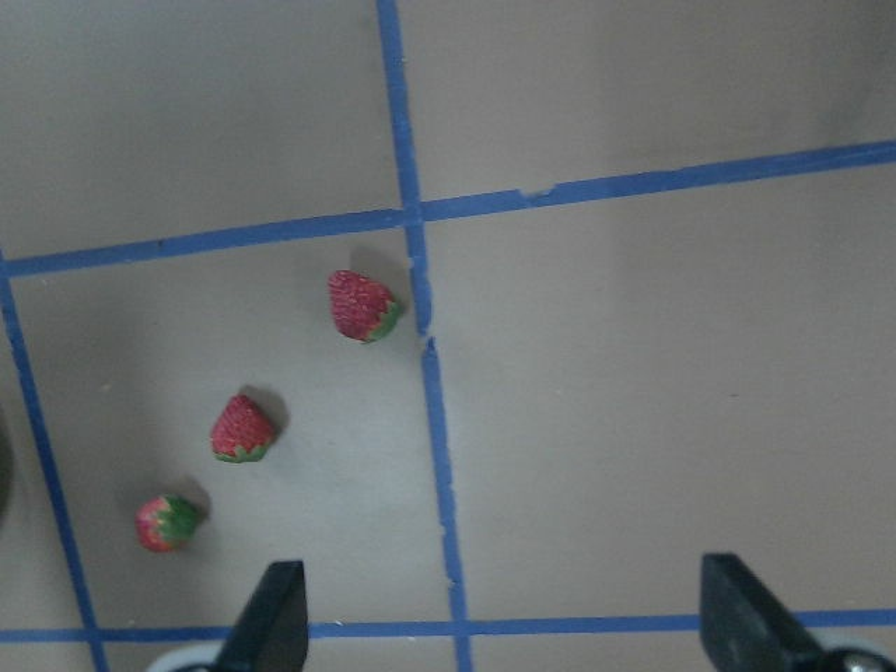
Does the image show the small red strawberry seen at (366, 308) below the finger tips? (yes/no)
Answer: no
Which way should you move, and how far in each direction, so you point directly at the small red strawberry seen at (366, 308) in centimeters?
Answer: 5.4 to the left, 5.6 up
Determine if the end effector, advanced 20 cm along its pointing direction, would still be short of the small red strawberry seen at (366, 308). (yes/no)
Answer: no
